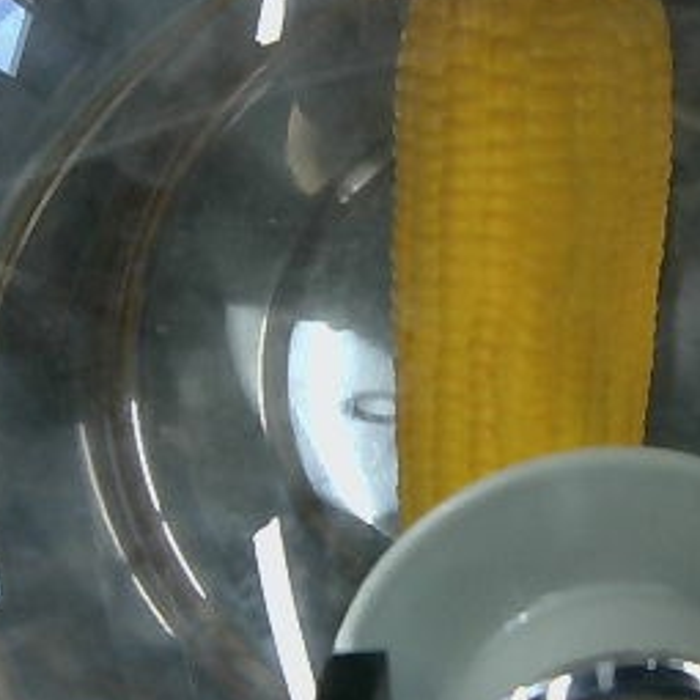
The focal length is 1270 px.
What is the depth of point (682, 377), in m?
0.29
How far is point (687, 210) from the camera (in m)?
0.28
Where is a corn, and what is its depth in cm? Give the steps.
Location: (536, 64)
Edges: (393, 235), (662, 241)
Size in pixels = sqrt((662 - 393)**2 + (241 - 235)**2) = 269 px
Real size ~ 5.0 cm
Depth = focal length * real size / size in pixels = 1270 * 5.0 / 269 = 23.6 cm
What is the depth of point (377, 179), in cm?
27.2
